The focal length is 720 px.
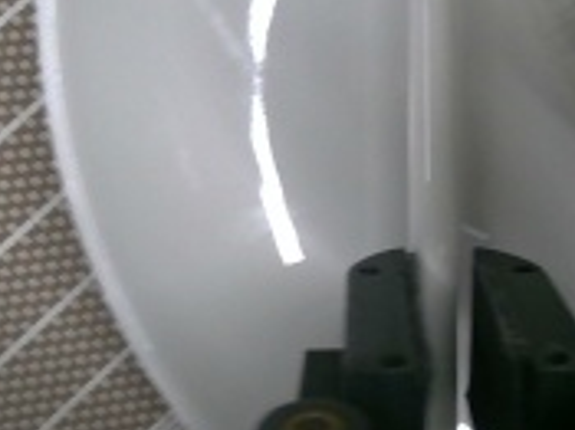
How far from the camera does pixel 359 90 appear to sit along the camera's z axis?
0.103m

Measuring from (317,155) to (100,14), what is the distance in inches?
1.52

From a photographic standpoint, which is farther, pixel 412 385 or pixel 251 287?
pixel 251 287

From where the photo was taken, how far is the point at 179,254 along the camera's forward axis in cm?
11.2

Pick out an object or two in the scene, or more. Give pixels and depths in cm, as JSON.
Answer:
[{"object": "thin white chopstick", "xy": [432, 113], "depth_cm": 9.4}]

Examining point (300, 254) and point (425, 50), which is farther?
point (300, 254)

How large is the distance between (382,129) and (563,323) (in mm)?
37

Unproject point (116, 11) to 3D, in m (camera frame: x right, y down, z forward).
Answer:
(-0.024, -0.029, 0.107)

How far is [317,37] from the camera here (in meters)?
0.120

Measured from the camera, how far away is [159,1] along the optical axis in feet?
0.361

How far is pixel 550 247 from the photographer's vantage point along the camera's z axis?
123 millimetres

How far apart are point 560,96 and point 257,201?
0.054 metres

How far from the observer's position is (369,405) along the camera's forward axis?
2.86 inches

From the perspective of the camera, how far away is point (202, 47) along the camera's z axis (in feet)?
0.374

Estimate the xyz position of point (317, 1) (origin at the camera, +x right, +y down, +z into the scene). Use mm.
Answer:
(5, -35, 119)

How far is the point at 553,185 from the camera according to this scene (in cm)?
12.0

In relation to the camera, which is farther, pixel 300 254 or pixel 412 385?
pixel 300 254

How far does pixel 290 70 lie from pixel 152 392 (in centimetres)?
5.9
